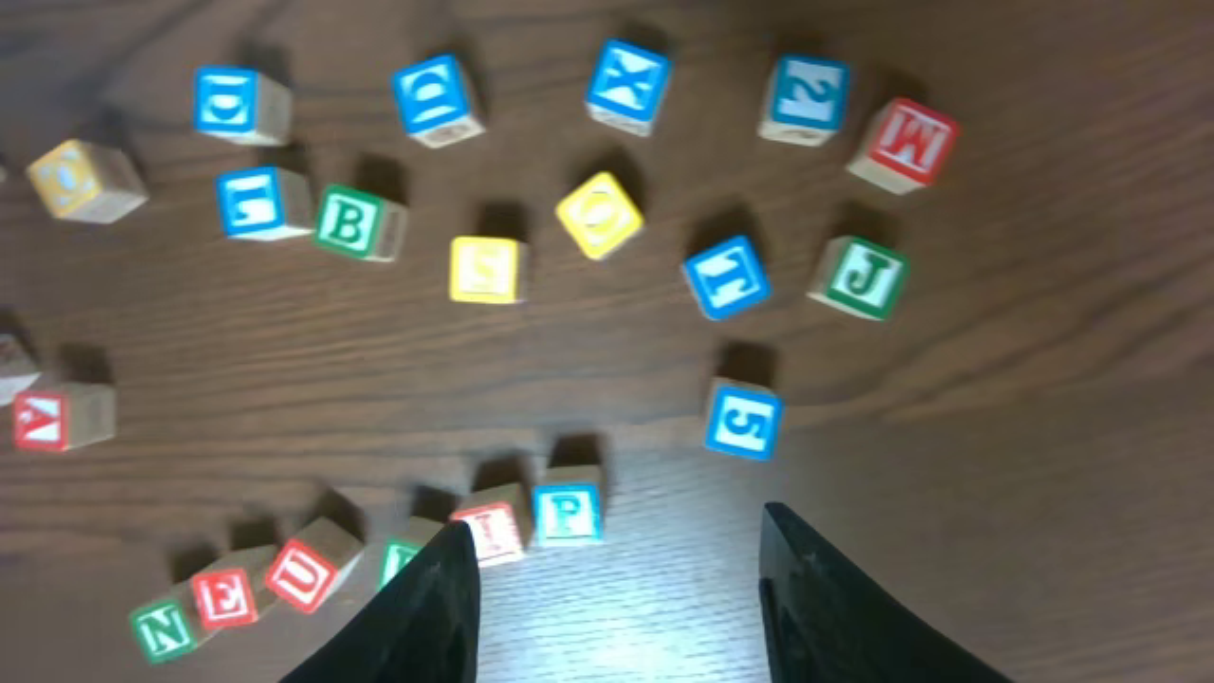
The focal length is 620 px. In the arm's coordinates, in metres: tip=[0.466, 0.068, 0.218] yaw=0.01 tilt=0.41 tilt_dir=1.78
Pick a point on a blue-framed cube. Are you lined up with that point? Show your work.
Blue-framed cube: at (727, 277)
Going straight down, the gripper lands at: (642, 394)
Gap right in the picture ≈ 0.040 m
Gap up in the picture ≈ 0.058 m
Picture right, in the arm's axes = (cos(yaw), sin(yaw)) = (cos(0.01), sin(0.01)) = (1.000, 0.010)
Picture up, in the arm's axes = (-sin(yaw), cos(yaw)) = (-0.010, 1.000)
Move = gap right × picture right + gap up × picture up = 0.040 × (1.000, 0.010) + 0.058 × (-0.010, 1.000) = (0.039, 0.058) m
Goal = tip + move = (0.466, 0.068) + (0.039, 0.058) = (0.505, 0.126) m
Length of the move = √(0.039² + 0.058²) = 0.070 m
Lined up (within 0.02 m)? 0.070 ≥ 0.02, so no
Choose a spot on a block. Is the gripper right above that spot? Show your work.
Block: at (86, 181)
Going straight down, the gripper lands at: (642, 394)
Gap right in the picture ≈ -0.275 m
Gap up in the picture ≈ 0.107 m
Picture right, in the arm's axes = (cos(yaw), sin(yaw)) = (cos(0.01), sin(0.01)) = (1.000, 0.010)
Picture up, in the arm's axes = (-sin(yaw), cos(yaw)) = (-0.010, 1.000)
Move = gap right × picture right + gap up × picture up = -0.275 × (1.000, 0.010) + 0.107 × (-0.010, 1.000) = (-0.276, 0.104) m
Goal = tip + move = (0.466, 0.068) + (-0.276, 0.104) = (0.190, 0.172) m
Length of the move = √((-0.276)² + 0.104²) = 0.295 m
Lined up (within 0.02 m)? 0.295 ≥ 0.02, so no
